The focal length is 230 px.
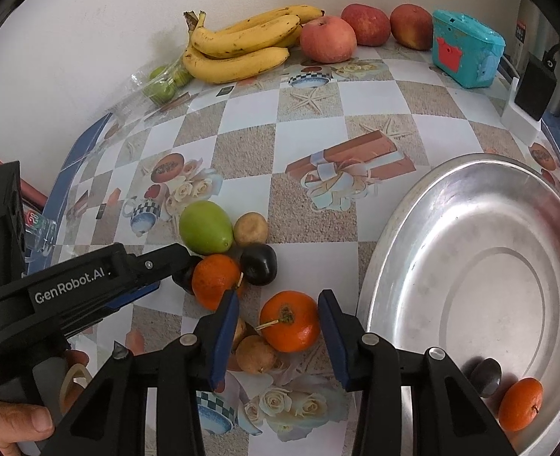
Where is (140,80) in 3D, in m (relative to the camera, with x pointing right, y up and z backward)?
(-0.295, 0.321, -0.355)

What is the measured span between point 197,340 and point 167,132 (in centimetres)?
28.7

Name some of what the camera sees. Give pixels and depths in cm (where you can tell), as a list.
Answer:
- steel tray (477, 203)
- green mango (205, 232): 15.1 cm
- charger (534, 90)
- teal box (466, 54)

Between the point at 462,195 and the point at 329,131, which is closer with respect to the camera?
the point at 462,195

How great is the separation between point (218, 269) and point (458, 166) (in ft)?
0.555

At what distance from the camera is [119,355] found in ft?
0.195

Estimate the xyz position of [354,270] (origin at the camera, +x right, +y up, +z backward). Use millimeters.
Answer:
(48, -28, -144)

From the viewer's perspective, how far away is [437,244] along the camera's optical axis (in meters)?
0.131

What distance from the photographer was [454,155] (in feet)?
0.490

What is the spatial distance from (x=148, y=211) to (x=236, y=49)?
23.3 cm

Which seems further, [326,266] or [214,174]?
[214,174]

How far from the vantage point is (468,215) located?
12.8 cm

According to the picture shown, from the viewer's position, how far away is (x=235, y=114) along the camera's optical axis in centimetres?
23.7

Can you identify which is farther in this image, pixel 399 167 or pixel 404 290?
pixel 399 167

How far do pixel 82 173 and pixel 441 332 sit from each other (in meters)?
0.571

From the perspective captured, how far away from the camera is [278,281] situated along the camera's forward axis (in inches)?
6.14

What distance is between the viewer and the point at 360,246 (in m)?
0.149

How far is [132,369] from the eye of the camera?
2.27 inches
